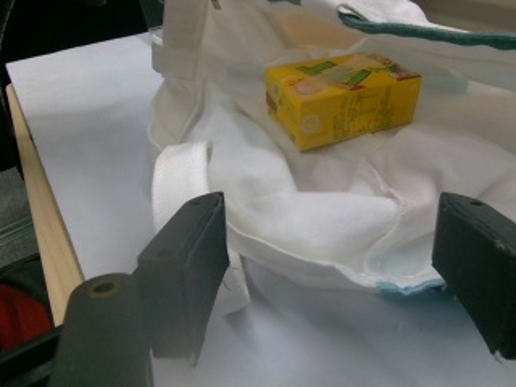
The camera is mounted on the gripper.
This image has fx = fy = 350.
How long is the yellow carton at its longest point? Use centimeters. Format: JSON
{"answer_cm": 11.7}
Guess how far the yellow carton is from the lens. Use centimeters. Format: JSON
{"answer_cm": 24.0}
